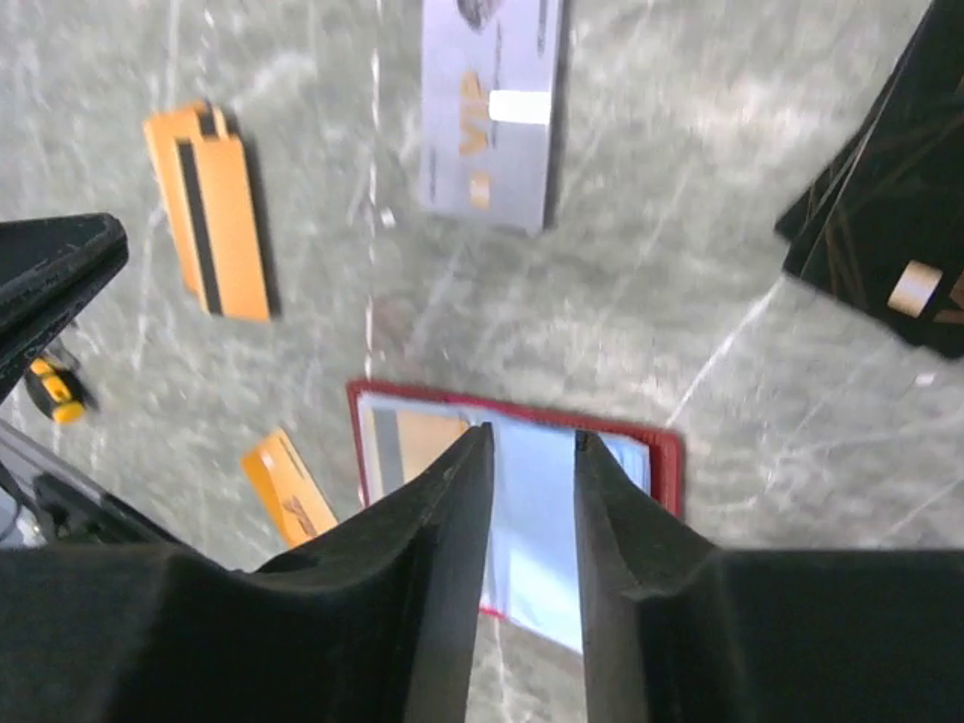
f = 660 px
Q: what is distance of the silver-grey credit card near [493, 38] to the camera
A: It's roughly 21.6 cm from the lens.
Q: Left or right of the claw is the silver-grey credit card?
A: Left.
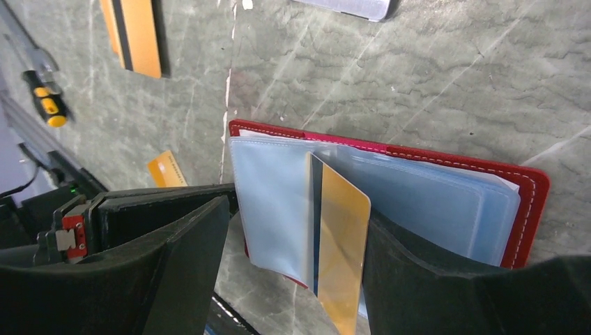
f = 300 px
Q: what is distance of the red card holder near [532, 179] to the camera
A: It's roughly 10.6 cm from the lens.
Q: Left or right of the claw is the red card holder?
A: Right.
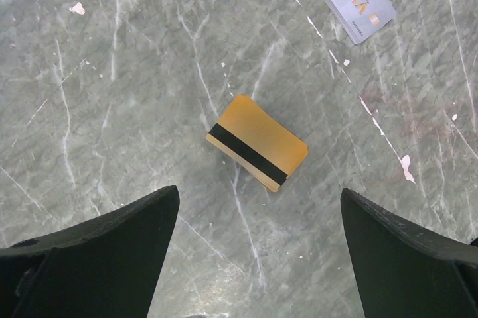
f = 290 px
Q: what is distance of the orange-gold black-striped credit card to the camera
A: It's roughly 27.8 cm from the lens.
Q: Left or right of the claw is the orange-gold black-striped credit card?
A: Left.
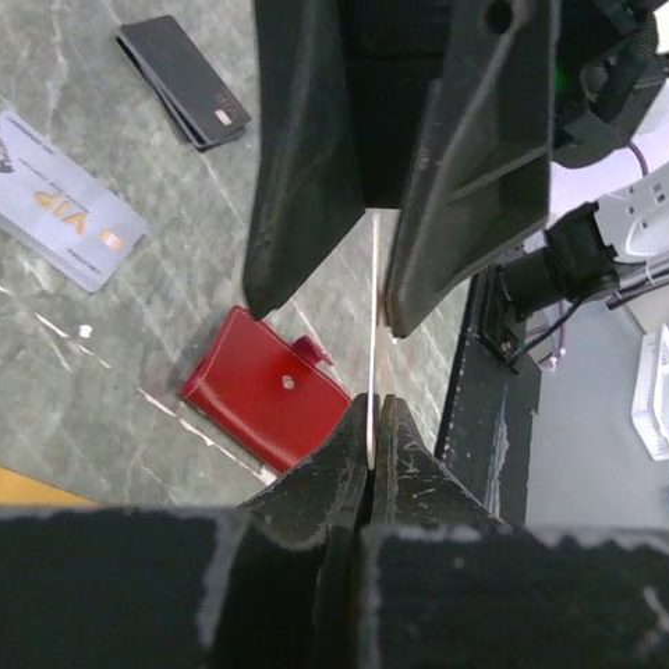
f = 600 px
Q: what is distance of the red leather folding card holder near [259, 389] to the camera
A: It's roughly 34.7 cm from the lens.
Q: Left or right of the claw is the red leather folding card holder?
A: Left.
